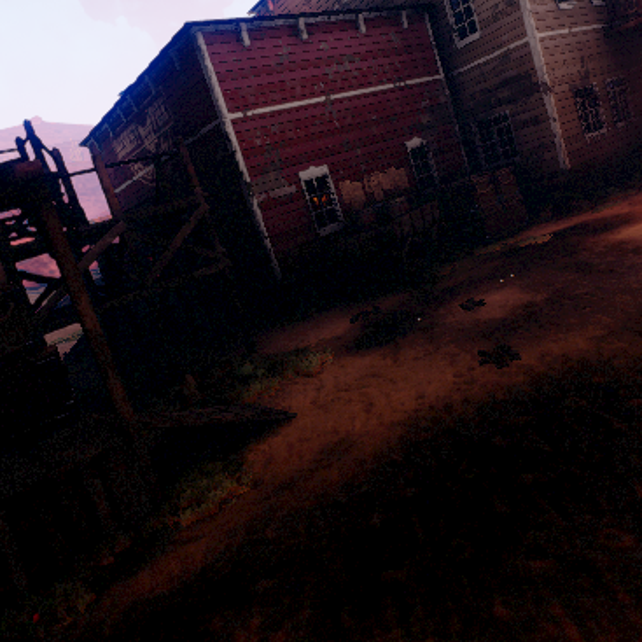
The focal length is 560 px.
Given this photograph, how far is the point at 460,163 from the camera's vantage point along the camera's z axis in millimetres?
17441

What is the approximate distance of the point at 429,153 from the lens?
16.6m

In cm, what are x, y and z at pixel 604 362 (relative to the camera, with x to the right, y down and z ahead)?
(306, 43, 607)

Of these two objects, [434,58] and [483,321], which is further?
[434,58]

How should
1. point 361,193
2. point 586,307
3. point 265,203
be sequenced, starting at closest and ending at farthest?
point 586,307 < point 265,203 < point 361,193

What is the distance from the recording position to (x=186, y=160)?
10.8m

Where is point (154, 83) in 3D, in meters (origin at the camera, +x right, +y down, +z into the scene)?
(-4.47, -6.44, 14.63)

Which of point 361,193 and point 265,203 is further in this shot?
point 361,193

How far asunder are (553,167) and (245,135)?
357 inches

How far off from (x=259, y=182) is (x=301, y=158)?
4.78ft

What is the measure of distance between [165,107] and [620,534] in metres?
14.5

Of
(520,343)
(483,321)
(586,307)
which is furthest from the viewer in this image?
(483,321)

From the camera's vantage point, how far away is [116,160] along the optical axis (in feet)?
61.8

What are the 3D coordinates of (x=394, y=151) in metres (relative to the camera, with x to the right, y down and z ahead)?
(2.11, -4.95, 15.78)

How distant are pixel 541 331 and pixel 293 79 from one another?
31.5 feet

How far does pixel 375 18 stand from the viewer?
50.5ft

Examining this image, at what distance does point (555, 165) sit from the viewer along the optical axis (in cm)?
1592

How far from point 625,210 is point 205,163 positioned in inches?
417

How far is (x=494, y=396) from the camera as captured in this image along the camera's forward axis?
20.2ft

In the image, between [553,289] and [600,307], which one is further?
[553,289]

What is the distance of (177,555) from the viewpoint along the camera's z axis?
5161mm

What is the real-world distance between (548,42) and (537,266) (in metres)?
8.33

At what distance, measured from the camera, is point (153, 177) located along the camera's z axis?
17.0 m
